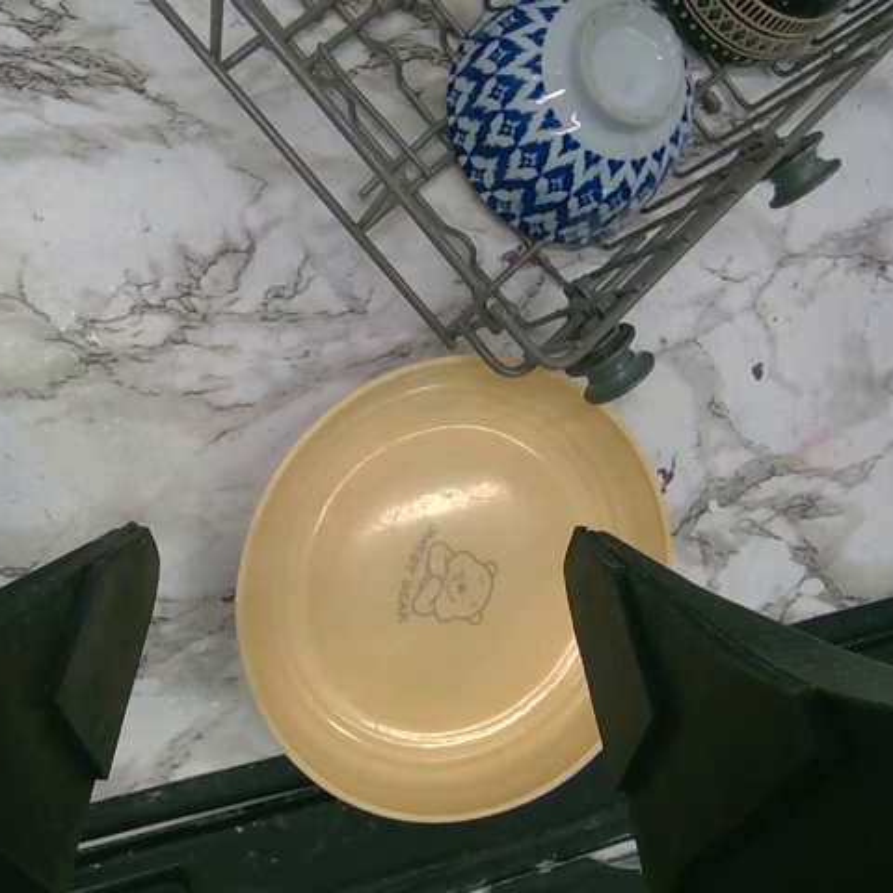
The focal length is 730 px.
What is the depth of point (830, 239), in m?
0.400
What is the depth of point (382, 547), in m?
0.318
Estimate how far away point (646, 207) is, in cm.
35.5
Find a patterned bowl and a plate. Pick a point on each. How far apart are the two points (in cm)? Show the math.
Patterned bowl: pixel (570, 93), depth ≈ 29.2 cm
Plate: pixel (413, 661), depth ≈ 32.6 cm
Gap across the image ≈ 24.6 cm
Depth gap = 32.6 − 29.2 = 3.4 cm
Straight-line distance = √(gap across the image² + depth gap²) = √(24.6² + 3.4²) = 24.8 cm
